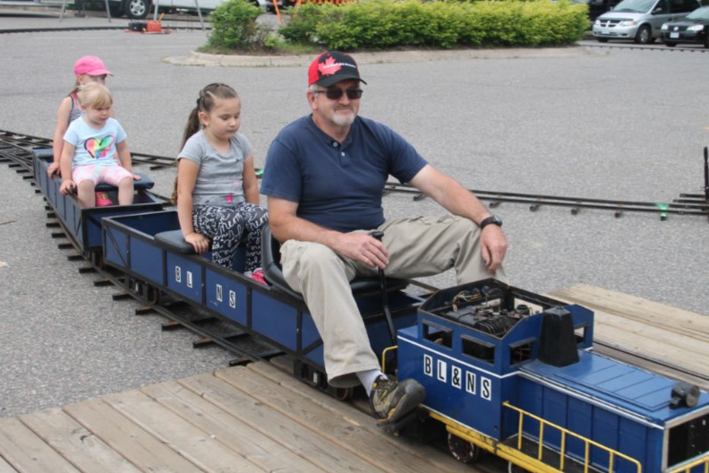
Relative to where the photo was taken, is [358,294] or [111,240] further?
[111,240]

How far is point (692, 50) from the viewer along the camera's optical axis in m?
29.6

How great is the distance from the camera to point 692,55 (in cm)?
2789

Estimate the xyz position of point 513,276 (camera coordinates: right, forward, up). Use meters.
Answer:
(1.25, 7.06, -0.31)

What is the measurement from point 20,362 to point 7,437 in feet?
3.91

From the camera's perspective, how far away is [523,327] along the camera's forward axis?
3603 millimetres

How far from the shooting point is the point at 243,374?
16.1 feet

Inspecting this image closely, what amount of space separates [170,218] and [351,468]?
3454 mm

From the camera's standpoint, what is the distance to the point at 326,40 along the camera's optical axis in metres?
23.5

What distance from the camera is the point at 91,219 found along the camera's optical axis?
6831 mm

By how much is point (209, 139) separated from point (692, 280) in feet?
12.8

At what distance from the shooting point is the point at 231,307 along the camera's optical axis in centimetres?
530

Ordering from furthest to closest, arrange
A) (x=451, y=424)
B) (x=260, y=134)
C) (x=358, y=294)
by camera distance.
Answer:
(x=260, y=134)
(x=358, y=294)
(x=451, y=424)

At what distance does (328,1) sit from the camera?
1091 inches

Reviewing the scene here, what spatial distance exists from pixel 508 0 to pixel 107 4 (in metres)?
14.6

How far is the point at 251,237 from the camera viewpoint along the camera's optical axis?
5.76 metres

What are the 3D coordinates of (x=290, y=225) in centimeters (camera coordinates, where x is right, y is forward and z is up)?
(-33, 460, 6)

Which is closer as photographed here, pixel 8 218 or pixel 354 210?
pixel 354 210

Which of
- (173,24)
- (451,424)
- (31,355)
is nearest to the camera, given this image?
(451,424)

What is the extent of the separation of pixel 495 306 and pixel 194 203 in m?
2.62

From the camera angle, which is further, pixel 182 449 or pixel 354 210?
pixel 354 210

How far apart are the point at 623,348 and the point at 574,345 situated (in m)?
1.80

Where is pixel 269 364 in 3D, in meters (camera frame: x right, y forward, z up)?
(-0.49, 5.13, -0.73)
